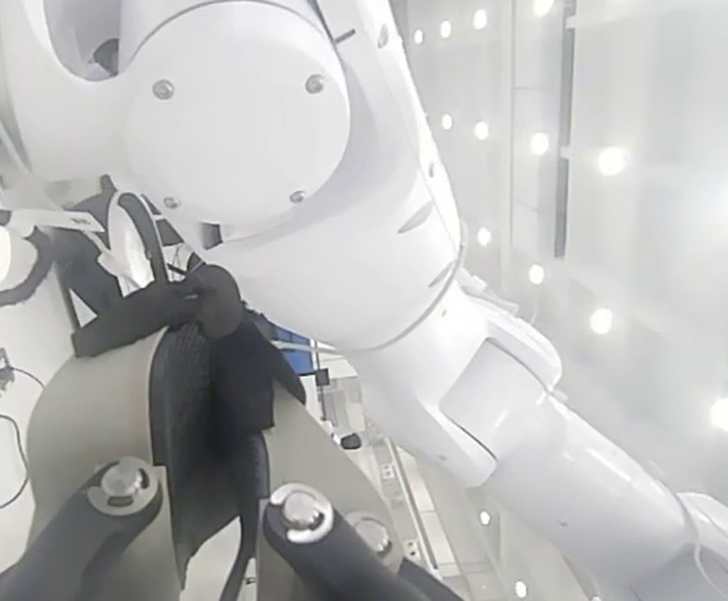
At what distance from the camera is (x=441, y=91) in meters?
7.252

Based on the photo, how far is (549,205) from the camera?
6.422m

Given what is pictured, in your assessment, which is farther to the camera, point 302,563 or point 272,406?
point 272,406

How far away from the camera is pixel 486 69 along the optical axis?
7.015 metres

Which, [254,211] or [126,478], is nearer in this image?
[126,478]

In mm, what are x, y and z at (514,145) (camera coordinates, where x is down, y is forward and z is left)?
(-1472, 6746, -1342)

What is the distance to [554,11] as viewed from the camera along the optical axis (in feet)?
20.023

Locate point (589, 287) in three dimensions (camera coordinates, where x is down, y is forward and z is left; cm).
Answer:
(-7.2, 602.7, -184.3)

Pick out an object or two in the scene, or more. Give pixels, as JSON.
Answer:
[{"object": "black zip tie", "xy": [208, 301]}]

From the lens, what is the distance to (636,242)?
5.568m

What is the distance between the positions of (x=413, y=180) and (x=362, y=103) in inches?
1.46

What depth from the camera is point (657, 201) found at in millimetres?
5367

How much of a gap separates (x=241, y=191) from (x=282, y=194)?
0.014m

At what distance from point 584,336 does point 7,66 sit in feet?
20.552

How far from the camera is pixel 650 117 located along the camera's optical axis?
17.609 ft

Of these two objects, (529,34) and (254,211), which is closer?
(254,211)

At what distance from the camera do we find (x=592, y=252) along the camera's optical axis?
5.973 m

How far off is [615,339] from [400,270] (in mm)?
5903
